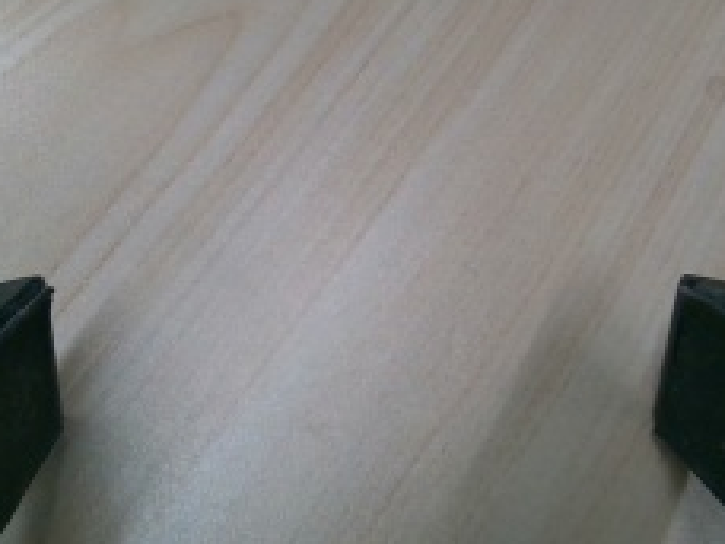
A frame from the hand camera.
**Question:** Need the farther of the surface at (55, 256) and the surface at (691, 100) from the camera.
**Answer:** surface at (691, 100)

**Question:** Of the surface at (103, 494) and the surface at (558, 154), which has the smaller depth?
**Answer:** surface at (103, 494)

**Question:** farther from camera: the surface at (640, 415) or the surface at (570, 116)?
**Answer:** surface at (570, 116)

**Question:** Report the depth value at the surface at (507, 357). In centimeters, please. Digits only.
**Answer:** 11

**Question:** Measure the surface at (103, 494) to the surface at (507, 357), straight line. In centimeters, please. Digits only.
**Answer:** 6

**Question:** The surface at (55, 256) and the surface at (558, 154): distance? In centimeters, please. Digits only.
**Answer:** 9

